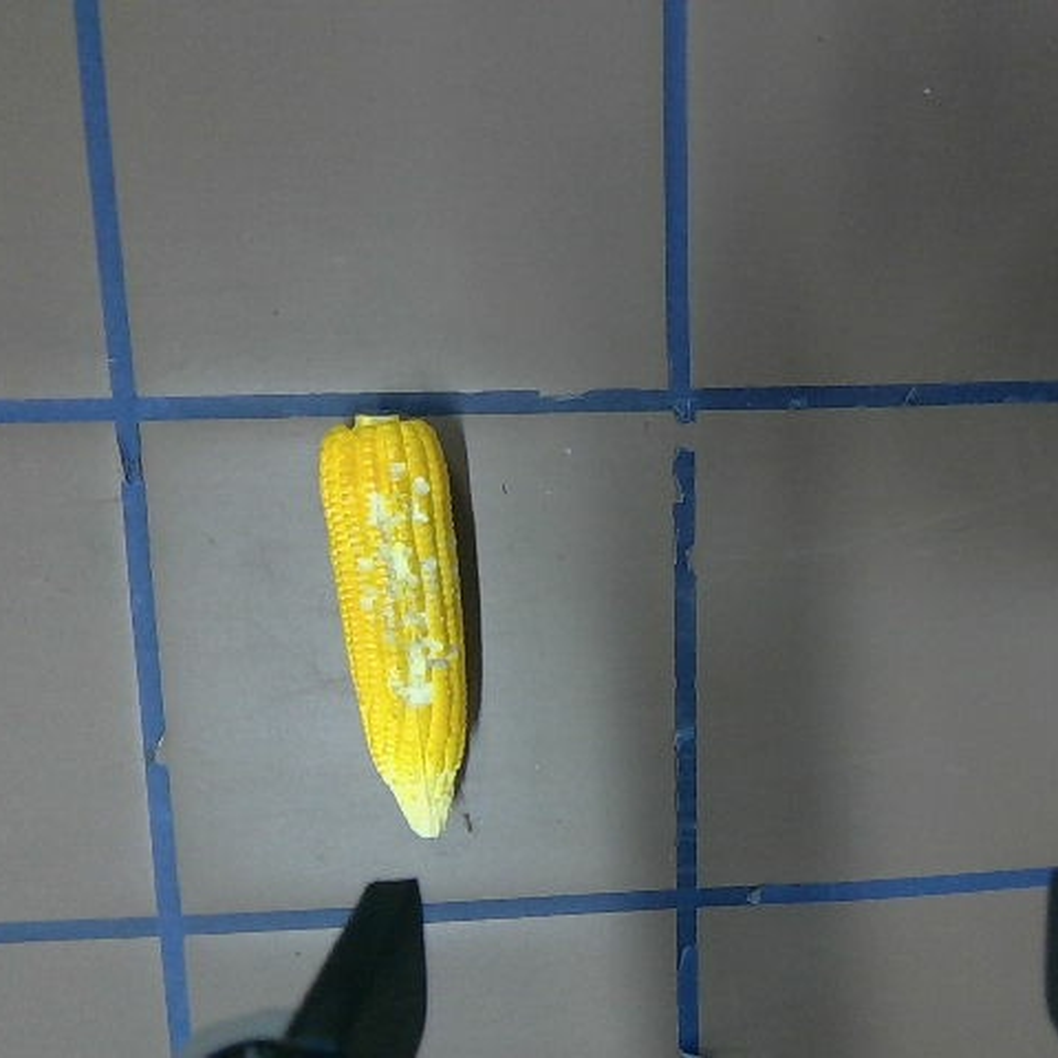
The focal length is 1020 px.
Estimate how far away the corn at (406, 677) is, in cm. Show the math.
Actual span ≈ 18.2 cm
Endpoints: (377, 417), (424, 836)
Span in the image = sqrt((424 - 377)^2 + (836 - 417)^2) = 422 px
Depth = focal length * actual span / span in the image = 1020 * 18.2 / 422 = 44.0 cm
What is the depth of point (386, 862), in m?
0.47
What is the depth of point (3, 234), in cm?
41.9
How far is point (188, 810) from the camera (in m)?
0.46
